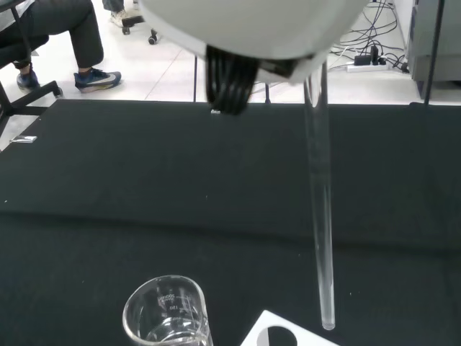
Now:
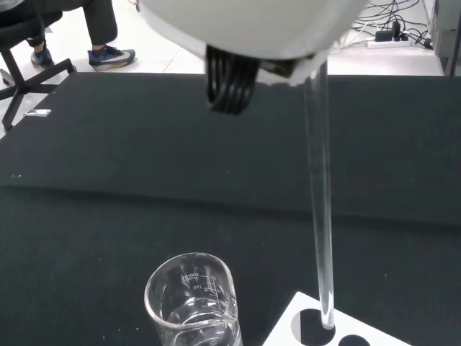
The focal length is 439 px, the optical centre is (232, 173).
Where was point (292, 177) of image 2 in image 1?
[267, 202]
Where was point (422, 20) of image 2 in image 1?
[399, 45]
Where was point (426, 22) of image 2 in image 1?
[402, 47]
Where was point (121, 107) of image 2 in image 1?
[105, 133]
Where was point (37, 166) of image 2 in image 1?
[22, 192]
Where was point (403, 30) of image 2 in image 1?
[380, 55]
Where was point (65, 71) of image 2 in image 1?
[51, 93]
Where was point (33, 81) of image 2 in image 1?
[19, 103]
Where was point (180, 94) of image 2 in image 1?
[162, 121]
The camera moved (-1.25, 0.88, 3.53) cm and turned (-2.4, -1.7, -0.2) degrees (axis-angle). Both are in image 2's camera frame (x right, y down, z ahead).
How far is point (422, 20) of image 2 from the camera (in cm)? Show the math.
Match in image 1: (399, 45)
Lens distortion: small
Corrected for the turn = (399, 45) rotated by (2.4, 1.7, 0.2) degrees = (417, 24)
Disparity in x = 417 - 422 = -5 px, too small to triangulate
Depth ≈ 267.8 cm
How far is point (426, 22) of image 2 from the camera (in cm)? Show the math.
Match in image 1: (402, 47)
Lens distortion: small
Corrected for the turn = (402, 47) rotated by (2.4, 1.7, 0.2) degrees = (420, 26)
Disparity in x = 420 - 426 = -6 px, too small to triangulate
Depth ≈ 264.3 cm
